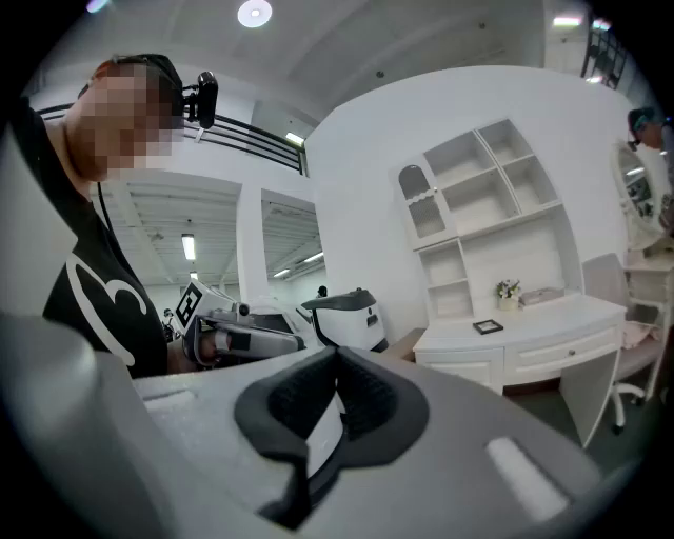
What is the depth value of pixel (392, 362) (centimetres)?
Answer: It's roughly 8.1 centimetres from the lens.
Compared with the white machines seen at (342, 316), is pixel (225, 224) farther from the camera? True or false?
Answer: true
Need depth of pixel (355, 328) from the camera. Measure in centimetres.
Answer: That's 99.5 centimetres.
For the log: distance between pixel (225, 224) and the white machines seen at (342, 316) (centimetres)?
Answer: Straight line: 256.5 centimetres.
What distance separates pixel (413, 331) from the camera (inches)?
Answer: 45.4 inches from the camera.
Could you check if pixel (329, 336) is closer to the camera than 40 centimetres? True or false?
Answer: false
